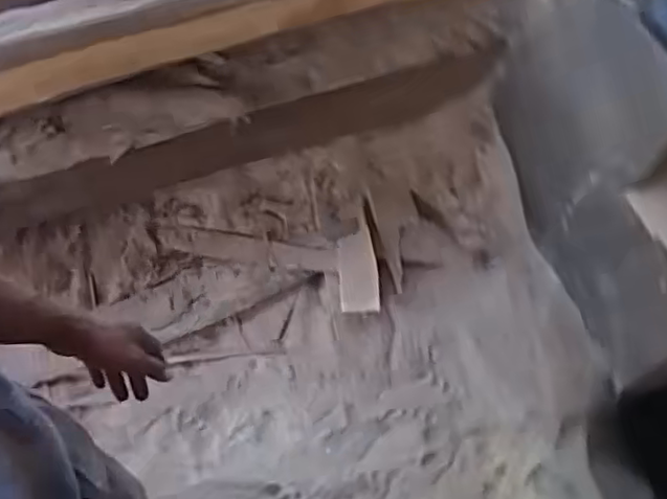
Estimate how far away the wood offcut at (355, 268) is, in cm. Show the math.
Endpoints: (360, 223), (367, 312)
Real size ≈ 20.8 cm
Size in the image = √((367 − 360)² + (312 − 223)²) = 89 px
Focal length ≈ 690 px
Distance = focal length × real size / size in the image = 690 × 20.8 / 89 = 161.3 cm
